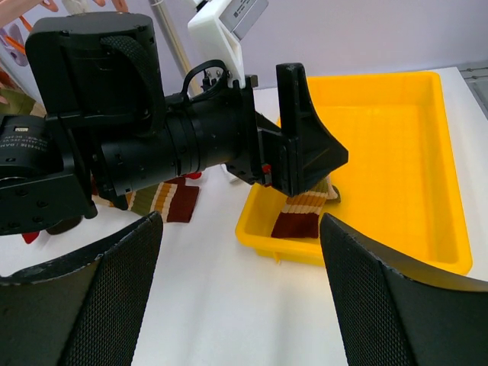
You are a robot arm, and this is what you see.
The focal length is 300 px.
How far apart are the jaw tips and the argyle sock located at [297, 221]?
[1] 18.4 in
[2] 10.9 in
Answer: 2
